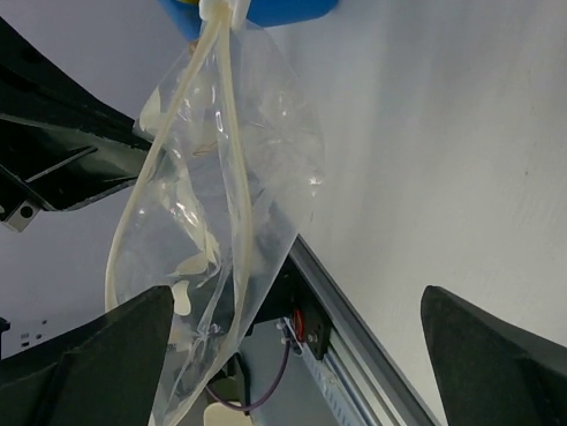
Query: Of the spot at pixel (x=257, y=275) and the spot at pixel (x=39, y=59), which one is farther from the camera?
Result: The spot at pixel (x=39, y=59).
Query: Of the spot at pixel (x=12, y=6) and the spot at pixel (x=254, y=338), which one is farther from the camera?
Result: The spot at pixel (x=254, y=338).
Query: Of the spot at pixel (x=67, y=107) and the spot at pixel (x=128, y=69), which one is farther from the camera?
Result: The spot at pixel (x=128, y=69).
Query: Report the point-to-point distance between the spot at pixel (x=67, y=107) and the spot at pixel (x=128, y=69). Answer in m.
Result: 0.530 m.
Query: Need depth of the spot at pixel (x=536, y=243) from the camera. Answer in m.
Result: 0.241 m.
Query: Give the 3D distance separating the spot at pixel (x=536, y=243) and the spot at pixel (x=254, y=338). Answer in m.
Result: 0.692 m.
Query: Measure how far the spot at pixel (x=257, y=275) and the spot at pixel (x=12, y=6) are from each other. Answer in m.
Result: 0.616 m.
